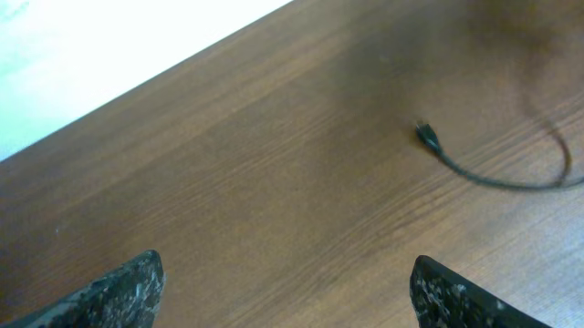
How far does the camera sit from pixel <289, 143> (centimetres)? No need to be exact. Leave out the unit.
42
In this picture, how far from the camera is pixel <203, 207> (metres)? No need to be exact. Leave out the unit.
0.40
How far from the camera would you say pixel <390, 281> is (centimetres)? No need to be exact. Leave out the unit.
34
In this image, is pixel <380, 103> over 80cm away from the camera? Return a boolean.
false
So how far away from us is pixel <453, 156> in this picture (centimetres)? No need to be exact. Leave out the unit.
38
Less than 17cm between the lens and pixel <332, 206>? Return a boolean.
false
